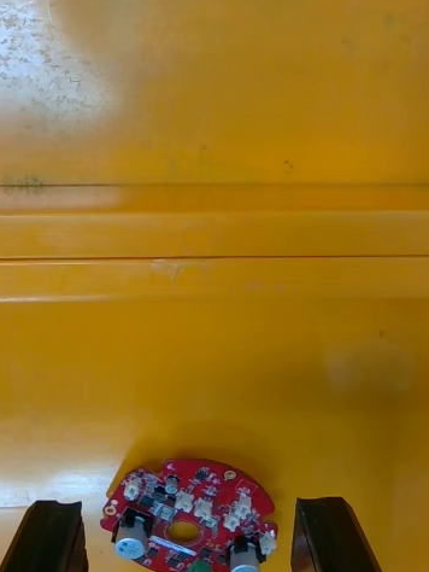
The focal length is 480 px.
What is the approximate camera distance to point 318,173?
217mm

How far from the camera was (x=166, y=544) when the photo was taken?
0.259 metres

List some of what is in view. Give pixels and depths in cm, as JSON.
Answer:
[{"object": "circuit board", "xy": [192, 520], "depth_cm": 25.1}]

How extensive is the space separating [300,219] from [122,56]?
0.351ft

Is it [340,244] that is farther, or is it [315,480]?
[315,480]

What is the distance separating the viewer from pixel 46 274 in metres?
0.156

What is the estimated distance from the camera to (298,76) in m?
0.205

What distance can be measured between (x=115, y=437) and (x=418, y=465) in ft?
0.555

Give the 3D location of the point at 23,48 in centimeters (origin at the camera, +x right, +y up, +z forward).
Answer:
(-7.9, 9.8, 19.3)

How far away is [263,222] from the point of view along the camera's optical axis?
0.158 meters

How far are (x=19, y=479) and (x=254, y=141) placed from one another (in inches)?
8.33

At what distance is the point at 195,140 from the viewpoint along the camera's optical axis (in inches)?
8.22

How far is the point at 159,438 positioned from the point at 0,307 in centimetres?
10.5

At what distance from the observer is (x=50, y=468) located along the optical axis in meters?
0.248

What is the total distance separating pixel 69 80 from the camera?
0.648 ft

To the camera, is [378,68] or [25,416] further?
[25,416]

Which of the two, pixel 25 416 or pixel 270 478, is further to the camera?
pixel 270 478

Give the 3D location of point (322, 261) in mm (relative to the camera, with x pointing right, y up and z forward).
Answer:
(36, 8, 162)
